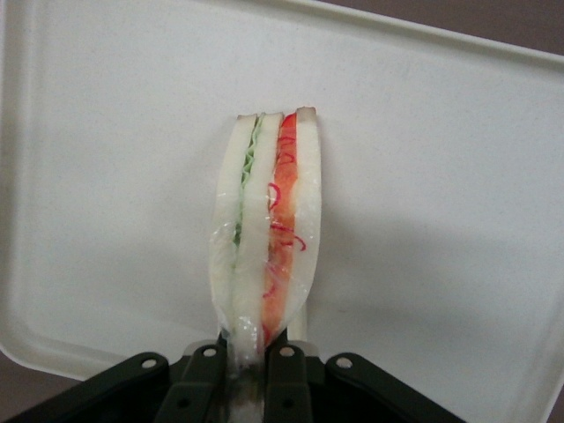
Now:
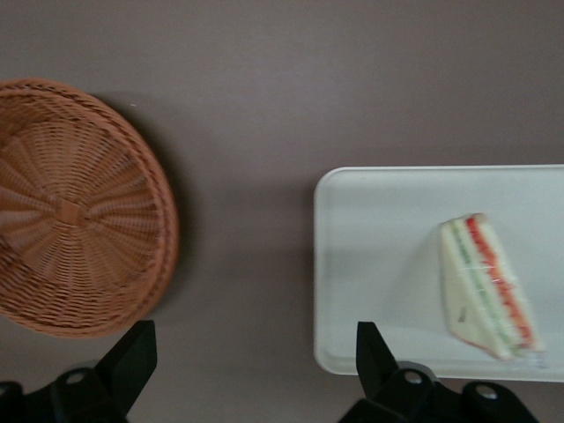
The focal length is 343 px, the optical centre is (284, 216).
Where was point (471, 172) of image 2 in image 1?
[303, 24]
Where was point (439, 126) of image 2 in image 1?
out of view
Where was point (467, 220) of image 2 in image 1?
[285, 118]
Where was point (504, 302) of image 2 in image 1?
[265, 262]
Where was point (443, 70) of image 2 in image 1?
out of view
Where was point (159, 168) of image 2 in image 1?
out of view
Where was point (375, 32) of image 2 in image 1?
out of view
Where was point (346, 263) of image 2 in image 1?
[66, 159]
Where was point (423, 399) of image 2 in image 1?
on the gripper
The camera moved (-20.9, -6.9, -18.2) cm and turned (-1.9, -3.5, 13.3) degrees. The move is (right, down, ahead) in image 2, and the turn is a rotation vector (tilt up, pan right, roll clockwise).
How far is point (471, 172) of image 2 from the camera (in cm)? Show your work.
Match in image 1: (303, 24)
Lens distortion: small
Without the rotation = (303, 24) rotated by (1.9, 3.5, -13.3) degrees = (277, 7)
Disparity in x = 277 - 471 = -194 px
Pixels from centre = 277 - 284 = -7 px
Depth = (focal length * move right - pixels from centre * move ahead) / disparity = (343 * (-20.9) - (-7) * (-18.2)) / (-194) = (-7168.7 - 127.4) / (-194) = -7296.1 / (-194) = 37.6 cm
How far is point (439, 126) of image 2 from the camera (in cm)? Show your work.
Match in image 1: out of view, so can't triangulate
Depth ≈ 36.6 cm
